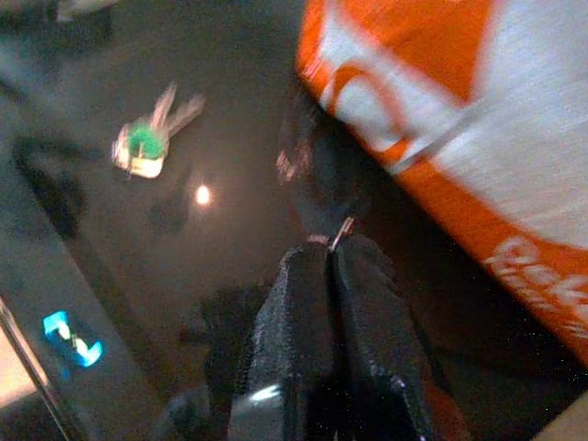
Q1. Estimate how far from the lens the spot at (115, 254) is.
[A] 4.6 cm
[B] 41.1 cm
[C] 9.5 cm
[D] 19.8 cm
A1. [D]

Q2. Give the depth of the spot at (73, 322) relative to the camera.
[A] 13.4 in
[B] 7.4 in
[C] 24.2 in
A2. [B]

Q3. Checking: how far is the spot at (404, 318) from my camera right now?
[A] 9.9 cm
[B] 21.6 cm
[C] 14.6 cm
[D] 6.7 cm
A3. [D]

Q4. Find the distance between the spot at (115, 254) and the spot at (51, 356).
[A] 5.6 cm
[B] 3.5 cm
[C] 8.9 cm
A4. [A]

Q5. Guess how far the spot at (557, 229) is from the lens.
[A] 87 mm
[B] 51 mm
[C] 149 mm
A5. [C]

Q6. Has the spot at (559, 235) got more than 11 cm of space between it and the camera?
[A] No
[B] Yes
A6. [B]

